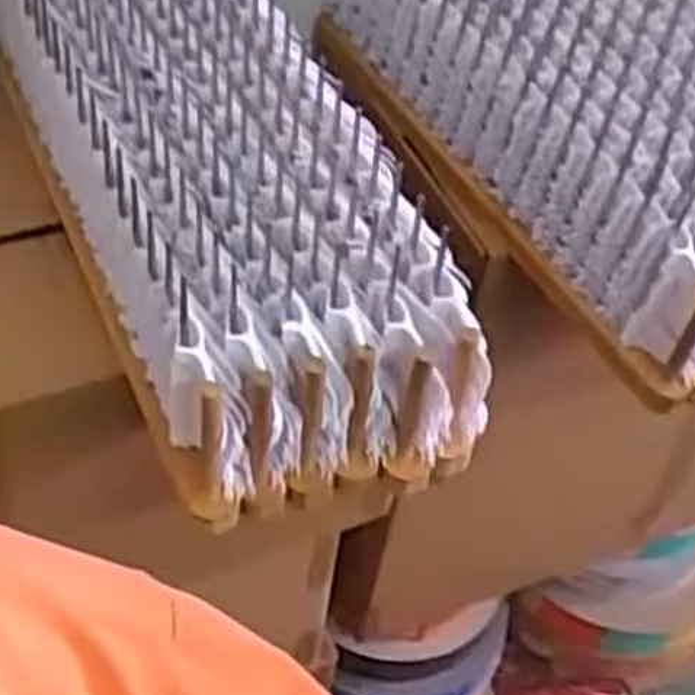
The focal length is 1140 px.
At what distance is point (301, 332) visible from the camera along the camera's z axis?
62.6cm

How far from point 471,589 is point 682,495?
31.1cm

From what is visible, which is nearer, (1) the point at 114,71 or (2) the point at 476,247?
(1) the point at 114,71

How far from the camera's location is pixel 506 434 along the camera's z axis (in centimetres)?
107.2

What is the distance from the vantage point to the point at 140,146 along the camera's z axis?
727 millimetres

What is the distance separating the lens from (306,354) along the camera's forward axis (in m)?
0.623

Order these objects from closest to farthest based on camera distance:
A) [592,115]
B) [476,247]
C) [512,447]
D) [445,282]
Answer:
[445,282]
[592,115]
[476,247]
[512,447]

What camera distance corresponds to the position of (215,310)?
63.7 centimetres

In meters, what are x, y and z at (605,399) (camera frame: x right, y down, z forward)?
(0.235, 0.047, 1.054)

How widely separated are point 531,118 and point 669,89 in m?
0.106

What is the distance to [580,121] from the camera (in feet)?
2.606

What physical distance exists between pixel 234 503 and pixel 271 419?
6.1 cm

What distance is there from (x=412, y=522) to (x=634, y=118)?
1.619 feet

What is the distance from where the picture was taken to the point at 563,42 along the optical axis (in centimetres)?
86.5

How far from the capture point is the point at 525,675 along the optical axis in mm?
1542

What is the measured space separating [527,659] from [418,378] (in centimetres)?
101.3

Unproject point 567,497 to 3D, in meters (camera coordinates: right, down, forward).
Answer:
(0.227, 0.156, 1.187)

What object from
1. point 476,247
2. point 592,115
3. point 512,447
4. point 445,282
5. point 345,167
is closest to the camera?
point 445,282

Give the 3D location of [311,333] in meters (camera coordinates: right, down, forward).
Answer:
(-0.020, -0.008, 0.629)

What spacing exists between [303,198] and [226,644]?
0.408m

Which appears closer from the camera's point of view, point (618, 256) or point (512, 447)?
point (618, 256)

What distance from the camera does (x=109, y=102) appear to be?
737mm
